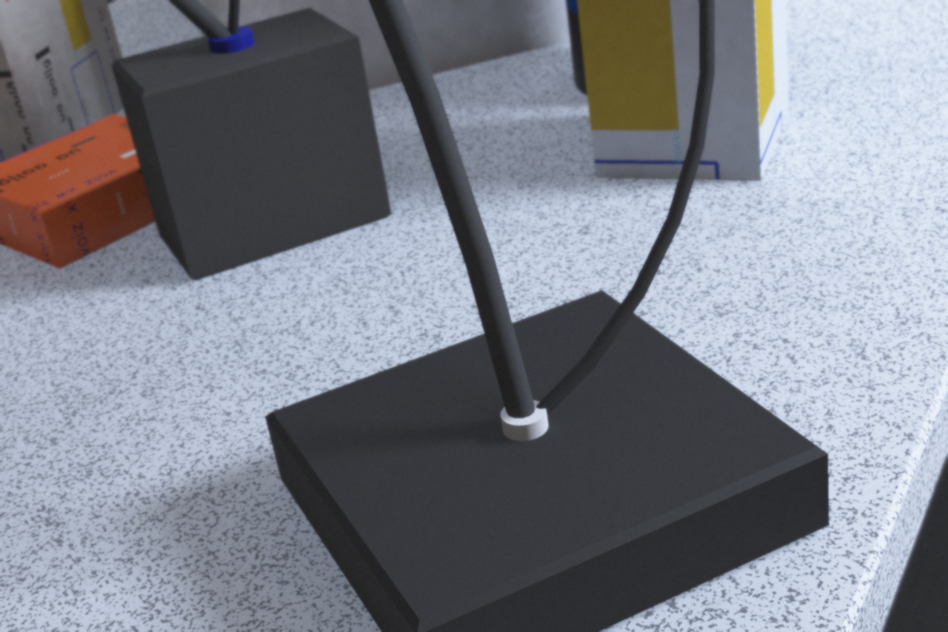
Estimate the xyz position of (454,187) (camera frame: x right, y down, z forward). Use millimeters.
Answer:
(-5, -32, 342)

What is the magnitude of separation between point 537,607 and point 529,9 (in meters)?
0.45

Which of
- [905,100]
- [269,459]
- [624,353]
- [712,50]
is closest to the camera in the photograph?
[712,50]

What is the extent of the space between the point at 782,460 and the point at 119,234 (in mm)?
336

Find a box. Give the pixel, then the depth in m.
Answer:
(73, 194), 0.558 m

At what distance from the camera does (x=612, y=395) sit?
0.37 meters

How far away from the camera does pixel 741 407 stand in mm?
359

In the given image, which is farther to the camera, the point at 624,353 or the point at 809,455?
the point at 624,353

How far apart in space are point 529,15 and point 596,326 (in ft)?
1.12

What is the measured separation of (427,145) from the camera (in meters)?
0.34

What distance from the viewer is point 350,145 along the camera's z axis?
53.7cm

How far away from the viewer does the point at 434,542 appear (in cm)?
32.8

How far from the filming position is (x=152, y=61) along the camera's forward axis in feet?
1.72

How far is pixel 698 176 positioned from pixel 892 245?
0.09m

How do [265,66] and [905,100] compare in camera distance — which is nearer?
[265,66]

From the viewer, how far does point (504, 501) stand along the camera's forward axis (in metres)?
0.34

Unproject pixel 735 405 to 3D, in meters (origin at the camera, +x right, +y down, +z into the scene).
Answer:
(0.069, 0.024, 0.360)

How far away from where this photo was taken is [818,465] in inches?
13.39
